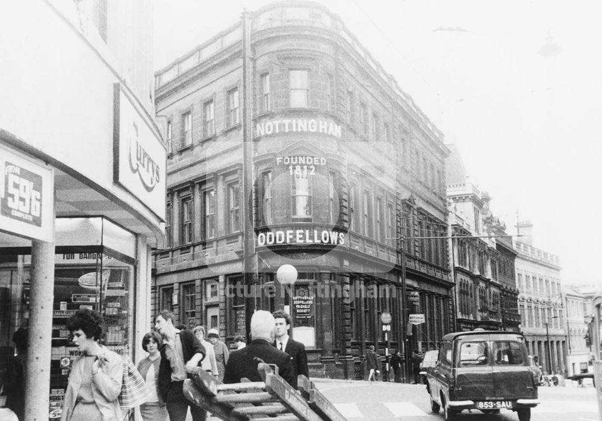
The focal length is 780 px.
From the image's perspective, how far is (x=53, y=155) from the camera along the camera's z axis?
25.1 ft

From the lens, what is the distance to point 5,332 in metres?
9.66

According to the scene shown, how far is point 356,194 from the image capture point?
114 ft

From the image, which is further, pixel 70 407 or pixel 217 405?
pixel 70 407

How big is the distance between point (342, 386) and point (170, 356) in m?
18.1

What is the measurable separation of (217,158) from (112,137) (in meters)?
24.9

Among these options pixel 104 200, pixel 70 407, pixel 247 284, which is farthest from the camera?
pixel 247 284

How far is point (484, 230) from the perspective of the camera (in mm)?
71000

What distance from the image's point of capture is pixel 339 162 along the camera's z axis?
32.5 meters

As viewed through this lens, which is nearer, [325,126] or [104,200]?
[104,200]

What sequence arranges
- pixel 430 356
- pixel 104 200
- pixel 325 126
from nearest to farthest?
pixel 104 200 < pixel 430 356 < pixel 325 126

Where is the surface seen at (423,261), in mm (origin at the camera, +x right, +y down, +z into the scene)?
(7017, 2897, 44844)

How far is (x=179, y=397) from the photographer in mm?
8883

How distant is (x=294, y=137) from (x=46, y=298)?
23821 mm

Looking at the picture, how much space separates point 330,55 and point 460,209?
34851mm

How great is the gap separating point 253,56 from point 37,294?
25.6 meters

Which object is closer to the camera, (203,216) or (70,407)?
(70,407)

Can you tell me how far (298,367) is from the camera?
786 centimetres

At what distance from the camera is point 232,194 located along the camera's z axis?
33.8m

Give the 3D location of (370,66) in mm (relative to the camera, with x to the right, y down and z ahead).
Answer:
(3281, -6788, 36938)

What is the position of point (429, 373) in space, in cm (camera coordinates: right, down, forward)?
(278, 353, 1694)

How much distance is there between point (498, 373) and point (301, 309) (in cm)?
1735

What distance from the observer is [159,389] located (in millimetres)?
8883
